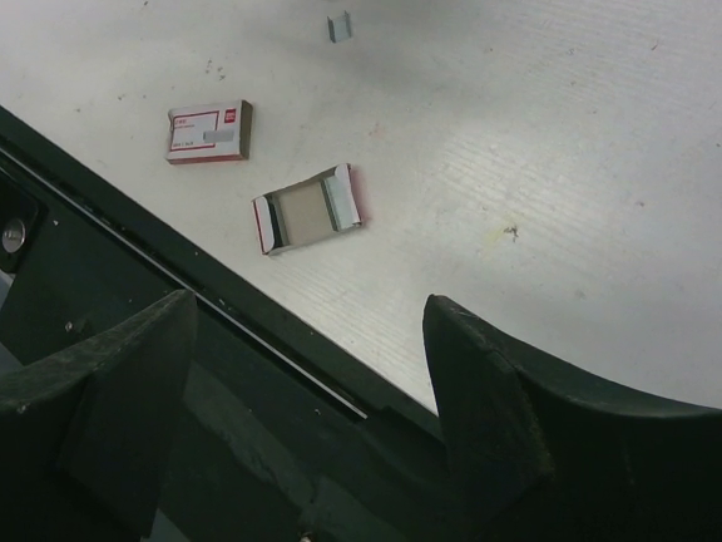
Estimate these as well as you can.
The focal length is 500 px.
The small red-and-white box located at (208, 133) lies to the gripper's left.
Measured along the approach axis, the fingertips are short of the small red-and-white box by 19.7cm.
